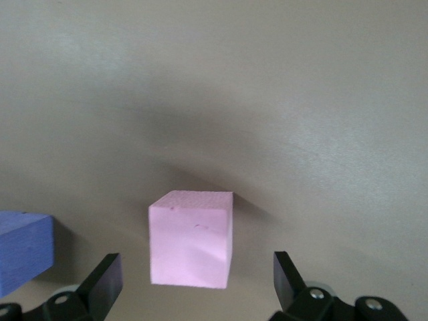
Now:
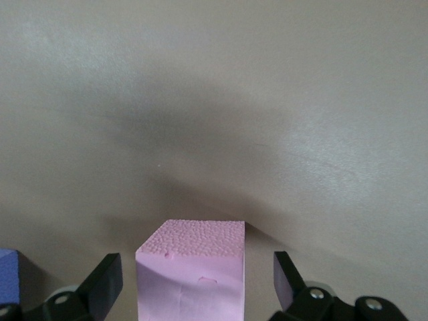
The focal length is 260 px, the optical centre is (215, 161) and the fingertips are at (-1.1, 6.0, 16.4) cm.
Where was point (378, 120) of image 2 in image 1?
[336, 113]
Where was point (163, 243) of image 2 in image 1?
[169, 202]
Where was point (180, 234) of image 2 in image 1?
[182, 198]
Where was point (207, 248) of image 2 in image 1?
[202, 205]
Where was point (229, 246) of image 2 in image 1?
[218, 204]
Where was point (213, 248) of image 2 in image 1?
[206, 205]
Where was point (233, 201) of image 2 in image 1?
[224, 177]
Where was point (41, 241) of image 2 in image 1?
[71, 208]
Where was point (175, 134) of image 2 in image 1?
[179, 122]
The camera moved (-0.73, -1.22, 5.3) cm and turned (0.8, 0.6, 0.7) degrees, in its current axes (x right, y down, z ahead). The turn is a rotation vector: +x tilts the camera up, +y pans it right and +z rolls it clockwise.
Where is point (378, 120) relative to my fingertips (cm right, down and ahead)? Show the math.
In image 1: (336, 113)
Lens distortion: small
Corrected for the turn = (336, 113) rotated by (-0.8, -0.6, -0.7) degrees = (332, 116)
Disparity in x = 332 − 378 = -46 px
Pixels from centre = 332 − 215 = 117 px
Depth = (focal length × move right − pixels from centre × move ahead) ÷ disparity = (260 × (-0.73) − 117 × 5.3) ÷ (-46) = (-189.8 − 620.1) ÷ (-46) = -809.9 ÷ (-46) = 17.6 cm
Right of the camera = (x − centre x) × depth ÷ focal length = (378 − 215) × 17.6 ÷ 260 = 11.0 cm
Down from the camera = (y − centre y) × depth ÷ focal length = (120 − 161) × 17.6 ÷ 260 = -2.8 cm
Offset = (right, down, depth) − fingertips = (11.0, -2.8, 17.6) − (-1.1, 6.0, 16.4) = (12.1, -8.8, 1.2) cm
Between the fingers? no
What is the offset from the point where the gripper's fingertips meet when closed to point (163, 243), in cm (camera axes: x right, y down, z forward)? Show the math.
In image 1: (169, 202)
Lens distortion: small
Corrected for the turn = (169, 202) rotated by (-0.8, -0.6, -0.7) degrees = (167, 206)
Disparity in y = 206 − 243 = -37 px
Pixels from centre = 206 − 161 = 45 px
Depth = (focal length × move down − pixels from centre × move ahead) ÷ disparity = (260 × (-1.22) − 45 × 5.3) ÷ (-37) = (-317.2 − 238.5) ÷ (-37) = -555.7 ÷ (-37) = 15.0 cm
Right of the camera = (x − centre x) × depth ÷ focal length = (163 − 215) × 15.0 ÷ 260 = -3.0 cm
Down from the camera = (y − centre y) × depth ÷ focal length = (243 − 161) × 15.0 ÷ 260 = 4.7 cm
Offset = (right, down, depth) − fingertips = (-3.0, 4.7, 15.0) − (-1.1, 6.0, 16.4) = (-1.9, -1.3, -1.4) cm
Between the fingers? maybe
